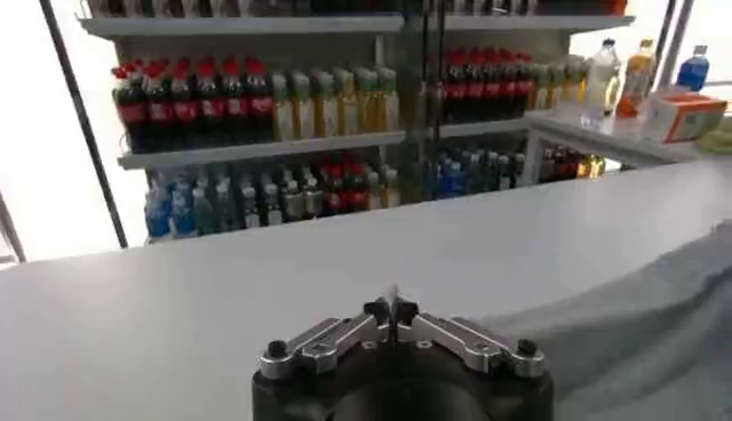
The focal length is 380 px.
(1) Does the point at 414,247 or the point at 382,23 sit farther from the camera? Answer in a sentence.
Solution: For the point at 414,247 versus the point at 382,23, the deeper object is the point at 382,23.
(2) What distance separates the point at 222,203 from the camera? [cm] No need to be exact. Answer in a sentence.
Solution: The distance between the lens and the point at 222,203 is 121 centimeters.
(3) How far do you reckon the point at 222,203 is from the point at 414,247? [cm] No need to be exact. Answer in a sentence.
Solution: The real-world distance between the point at 222,203 and the point at 414,247 is approximately 92 centimeters.
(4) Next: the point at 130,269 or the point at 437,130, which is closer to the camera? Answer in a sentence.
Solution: The point at 130,269 and the point at 437,130 differ in depth, and the closer of them is the point at 130,269.
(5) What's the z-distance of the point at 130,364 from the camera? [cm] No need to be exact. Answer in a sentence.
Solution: From where the picture was taken, the point at 130,364 is about 29 centimeters away.
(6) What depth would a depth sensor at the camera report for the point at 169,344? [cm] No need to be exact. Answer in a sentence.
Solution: The point at 169,344 is at a depth of 31 centimeters.
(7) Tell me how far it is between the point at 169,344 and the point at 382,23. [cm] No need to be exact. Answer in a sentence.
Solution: distance from the point at 169,344 to the point at 382,23 is roughly 114 centimeters
